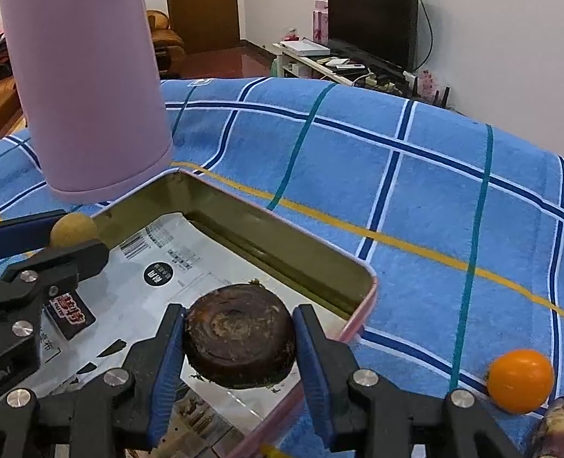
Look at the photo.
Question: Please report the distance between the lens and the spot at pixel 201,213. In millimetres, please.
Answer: About 224 millimetres.

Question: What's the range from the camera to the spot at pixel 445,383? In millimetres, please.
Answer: Close to 150 millimetres.

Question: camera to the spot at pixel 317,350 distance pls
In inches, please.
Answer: Somewhere near 3.6 inches.

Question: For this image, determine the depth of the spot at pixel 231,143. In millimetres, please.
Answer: Somewhere near 301 millimetres.

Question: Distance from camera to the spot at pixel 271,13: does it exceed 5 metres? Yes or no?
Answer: No.

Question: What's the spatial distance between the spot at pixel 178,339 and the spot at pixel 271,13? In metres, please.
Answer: About 3.517 metres, straight-line.

